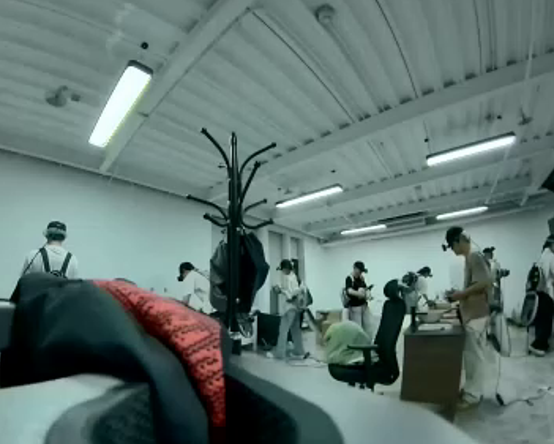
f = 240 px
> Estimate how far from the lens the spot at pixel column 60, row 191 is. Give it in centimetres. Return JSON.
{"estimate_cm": 234.7}
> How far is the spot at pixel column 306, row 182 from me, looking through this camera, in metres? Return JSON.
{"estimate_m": 4.279}
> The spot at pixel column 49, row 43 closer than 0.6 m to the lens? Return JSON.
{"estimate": false}
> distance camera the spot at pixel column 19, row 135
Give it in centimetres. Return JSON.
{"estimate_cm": 177.9}
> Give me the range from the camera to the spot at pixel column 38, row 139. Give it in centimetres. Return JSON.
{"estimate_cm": 199.1}
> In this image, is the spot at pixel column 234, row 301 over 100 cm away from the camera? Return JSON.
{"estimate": false}
